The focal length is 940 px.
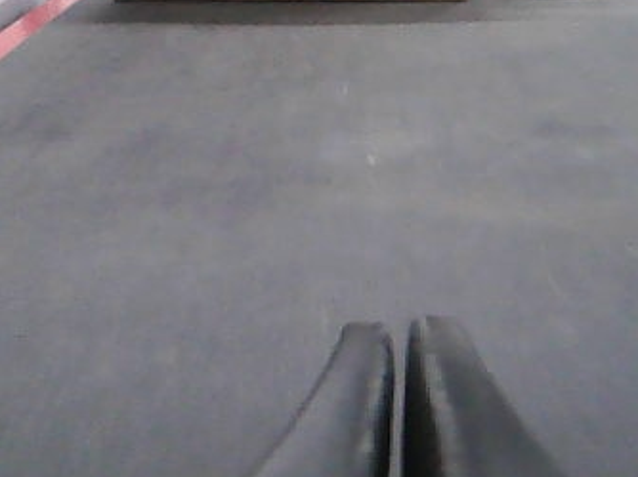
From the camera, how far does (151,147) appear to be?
2.342ft

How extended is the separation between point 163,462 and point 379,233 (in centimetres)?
21.7

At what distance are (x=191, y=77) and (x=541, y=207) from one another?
0.411 m

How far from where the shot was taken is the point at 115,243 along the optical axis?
22.56 inches

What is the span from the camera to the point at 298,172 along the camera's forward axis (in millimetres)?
658

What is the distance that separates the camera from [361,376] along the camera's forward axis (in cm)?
10.4

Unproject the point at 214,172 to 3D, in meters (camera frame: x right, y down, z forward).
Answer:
(-0.072, -0.046, 0.665)

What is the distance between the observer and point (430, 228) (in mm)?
569

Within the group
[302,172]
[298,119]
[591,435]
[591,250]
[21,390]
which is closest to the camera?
[591,435]

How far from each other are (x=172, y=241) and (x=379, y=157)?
17.9cm

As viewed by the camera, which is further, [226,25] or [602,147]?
[226,25]

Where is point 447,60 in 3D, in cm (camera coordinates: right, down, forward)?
(12.5, -17.3, 90.0)

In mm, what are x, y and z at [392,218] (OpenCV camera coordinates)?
(46, -12, 586)

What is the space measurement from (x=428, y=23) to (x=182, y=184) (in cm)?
49.2

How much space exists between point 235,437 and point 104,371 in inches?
3.28

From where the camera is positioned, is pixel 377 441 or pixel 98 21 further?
pixel 98 21

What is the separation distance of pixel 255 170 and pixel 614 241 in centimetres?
25.4

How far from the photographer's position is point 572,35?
0.969m

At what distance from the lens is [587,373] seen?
430mm

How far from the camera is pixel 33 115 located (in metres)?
0.796

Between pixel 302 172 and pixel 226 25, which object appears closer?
pixel 302 172

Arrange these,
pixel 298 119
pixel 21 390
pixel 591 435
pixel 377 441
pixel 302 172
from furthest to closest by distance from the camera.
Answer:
pixel 298 119, pixel 302 172, pixel 21 390, pixel 591 435, pixel 377 441

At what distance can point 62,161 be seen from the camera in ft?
2.284
